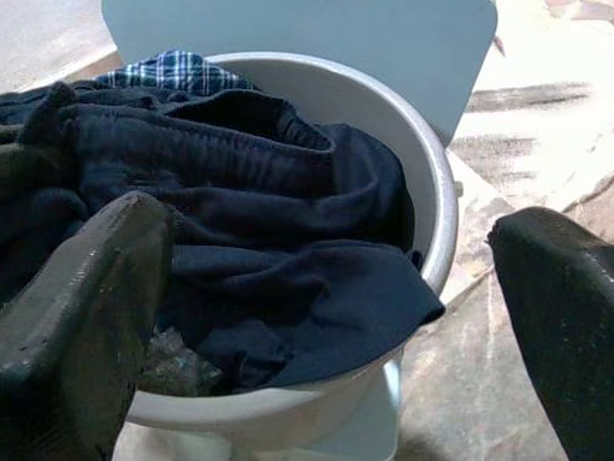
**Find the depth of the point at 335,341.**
286 mm

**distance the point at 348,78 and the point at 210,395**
286 mm

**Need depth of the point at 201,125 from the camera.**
347 mm

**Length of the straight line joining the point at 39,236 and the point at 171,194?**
85 mm

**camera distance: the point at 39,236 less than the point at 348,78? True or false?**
true

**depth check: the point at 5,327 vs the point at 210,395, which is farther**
the point at 210,395

